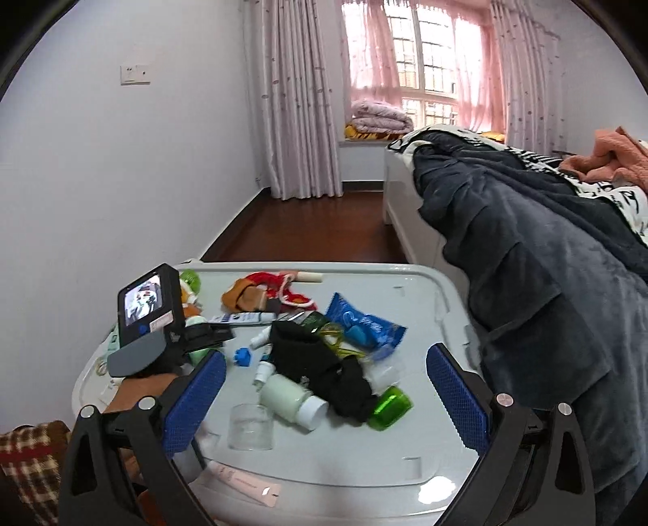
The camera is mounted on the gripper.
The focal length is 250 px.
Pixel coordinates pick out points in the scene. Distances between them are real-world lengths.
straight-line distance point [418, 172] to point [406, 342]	47 centimeters
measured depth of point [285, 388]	25 centimeters
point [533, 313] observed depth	21 centimeters
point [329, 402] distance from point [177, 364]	16 centimeters
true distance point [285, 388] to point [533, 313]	29 centimeters
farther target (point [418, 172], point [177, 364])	point [418, 172]
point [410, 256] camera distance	89 centimeters
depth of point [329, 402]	24 centimeters
